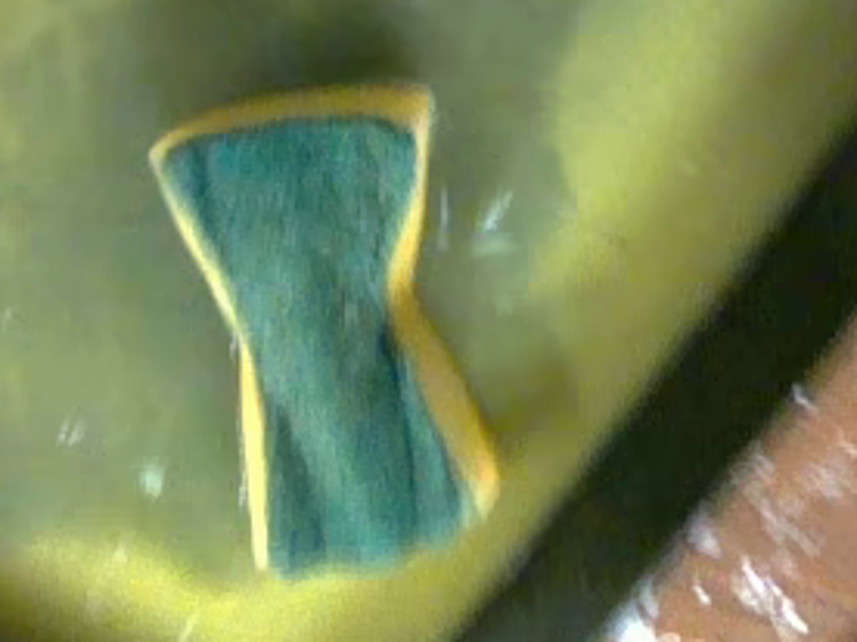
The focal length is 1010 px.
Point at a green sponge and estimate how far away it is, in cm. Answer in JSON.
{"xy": [293, 172], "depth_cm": 18.1}
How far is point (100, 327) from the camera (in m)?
0.215
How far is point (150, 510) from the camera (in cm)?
22.6
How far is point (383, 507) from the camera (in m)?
0.199
